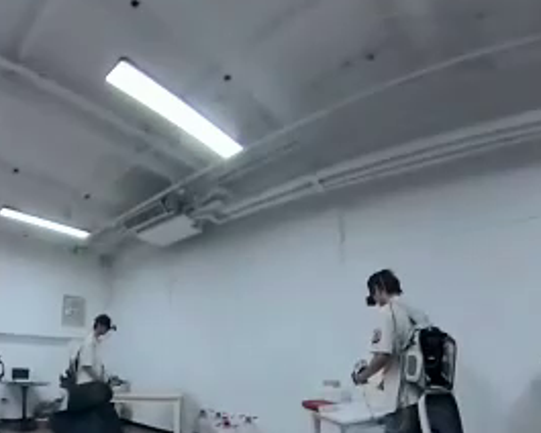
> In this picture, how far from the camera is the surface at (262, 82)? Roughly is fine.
316 cm
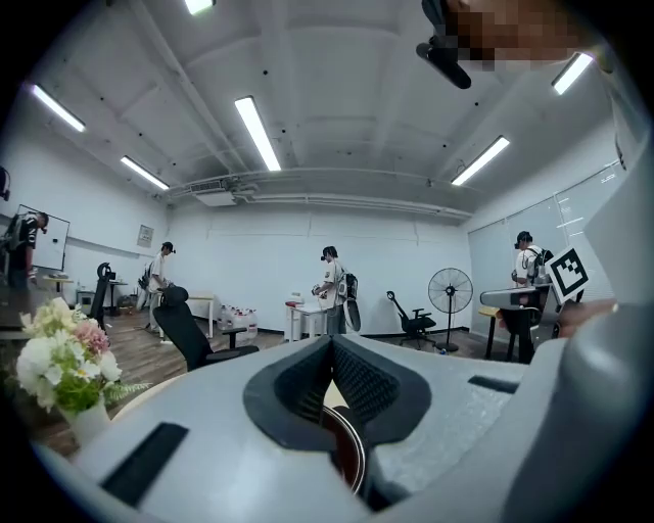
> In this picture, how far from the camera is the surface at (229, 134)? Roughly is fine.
205 cm
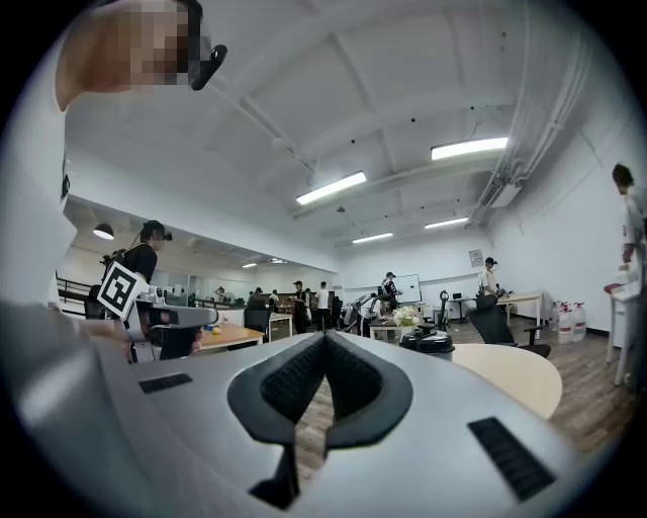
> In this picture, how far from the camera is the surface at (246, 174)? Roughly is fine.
289 cm
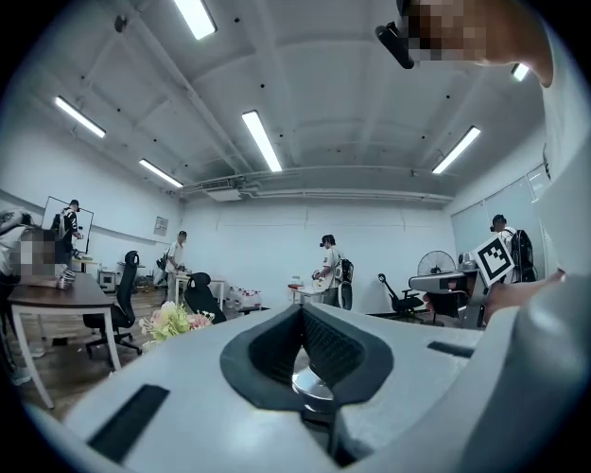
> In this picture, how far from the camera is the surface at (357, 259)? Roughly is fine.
313 cm
